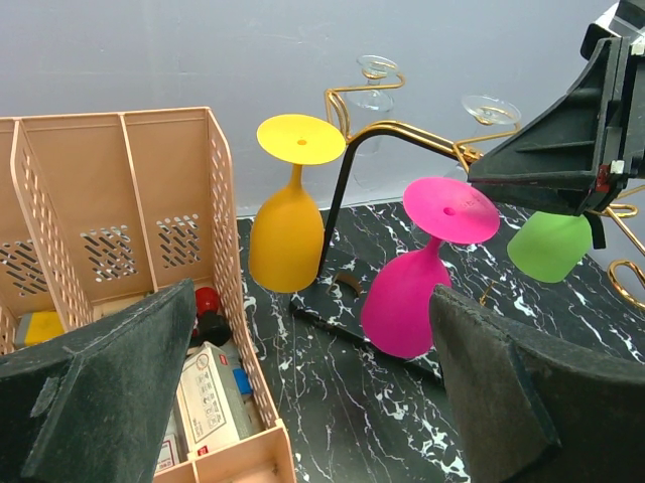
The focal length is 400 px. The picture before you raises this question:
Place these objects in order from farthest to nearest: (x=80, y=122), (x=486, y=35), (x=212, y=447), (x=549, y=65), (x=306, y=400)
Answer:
(x=549, y=65), (x=486, y=35), (x=306, y=400), (x=212, y=447), (x=80, y=122)

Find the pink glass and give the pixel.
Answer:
(408,292)

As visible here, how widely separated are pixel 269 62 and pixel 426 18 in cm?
25.4

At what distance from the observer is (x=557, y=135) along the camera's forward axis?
0.895 ft

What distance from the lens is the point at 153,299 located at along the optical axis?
121mm

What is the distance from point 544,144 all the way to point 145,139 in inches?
13.62

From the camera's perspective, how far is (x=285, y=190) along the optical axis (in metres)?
0.377

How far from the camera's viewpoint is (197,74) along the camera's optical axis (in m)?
0.542

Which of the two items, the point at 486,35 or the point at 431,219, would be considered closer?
the point at 431,219

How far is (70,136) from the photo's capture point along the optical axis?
13.94 inches

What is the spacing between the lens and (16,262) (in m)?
0.426

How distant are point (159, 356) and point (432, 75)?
689 millimetres

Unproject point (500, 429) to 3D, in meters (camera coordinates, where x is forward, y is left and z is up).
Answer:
(0.090, -0.043, -0.043)

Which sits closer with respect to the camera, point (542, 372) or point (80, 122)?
point (542, 372)

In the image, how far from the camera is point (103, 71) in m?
0.499

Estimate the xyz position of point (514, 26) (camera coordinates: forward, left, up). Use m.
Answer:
(0.659, -0.336, 0.367)

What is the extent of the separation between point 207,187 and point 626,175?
381 mm

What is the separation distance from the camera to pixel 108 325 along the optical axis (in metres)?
0.099
